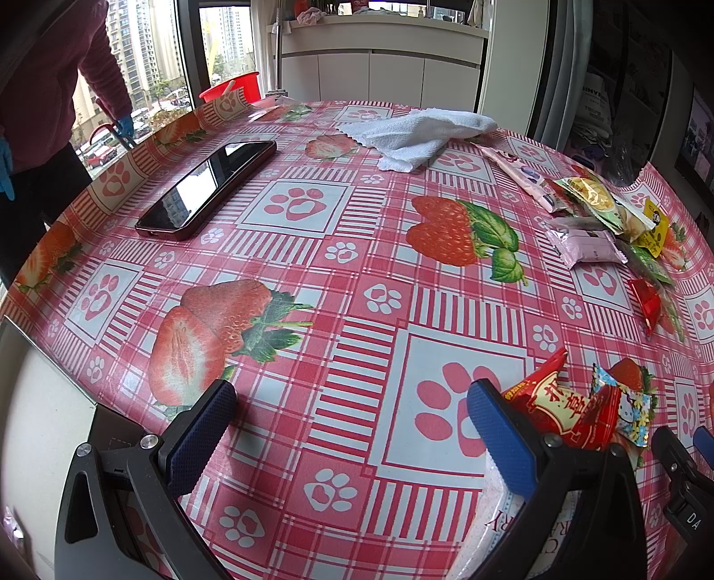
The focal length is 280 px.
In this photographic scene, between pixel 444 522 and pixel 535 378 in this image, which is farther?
pixel 535 378

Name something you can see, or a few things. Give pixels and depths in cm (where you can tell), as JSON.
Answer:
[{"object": "maroon sleeve", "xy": [103, 71]}, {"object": "white towel", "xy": [415, 134], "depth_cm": 26.8}, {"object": "strawberry-print tablecloth", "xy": [357, 286], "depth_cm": 14.5}, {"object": "red pouch", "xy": [565, 408], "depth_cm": 7.7}, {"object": "phone", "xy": [208, 188], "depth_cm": 20.2}]

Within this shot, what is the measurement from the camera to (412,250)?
161mm

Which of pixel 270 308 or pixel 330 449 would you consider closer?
pixel 330 449

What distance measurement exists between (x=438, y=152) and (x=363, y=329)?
0.793ft

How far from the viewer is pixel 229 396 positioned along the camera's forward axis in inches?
3.95

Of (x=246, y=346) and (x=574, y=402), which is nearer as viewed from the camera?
(x=574, y=402)

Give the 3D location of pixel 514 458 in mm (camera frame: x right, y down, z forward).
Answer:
(49, 47, 63)

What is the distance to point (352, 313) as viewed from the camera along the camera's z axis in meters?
0.134

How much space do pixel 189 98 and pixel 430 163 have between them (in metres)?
1.480

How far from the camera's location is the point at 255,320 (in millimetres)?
133

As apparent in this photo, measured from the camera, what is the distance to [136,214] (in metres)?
0.203

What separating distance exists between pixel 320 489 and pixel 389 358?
0.064 meters

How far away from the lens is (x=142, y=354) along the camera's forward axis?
0.120 meters

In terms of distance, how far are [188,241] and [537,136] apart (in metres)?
1.629

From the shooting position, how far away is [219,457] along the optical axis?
0.092m

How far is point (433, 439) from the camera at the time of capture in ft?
0.324

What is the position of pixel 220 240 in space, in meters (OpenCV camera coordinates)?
(-0.090, -0.044, 0.171)
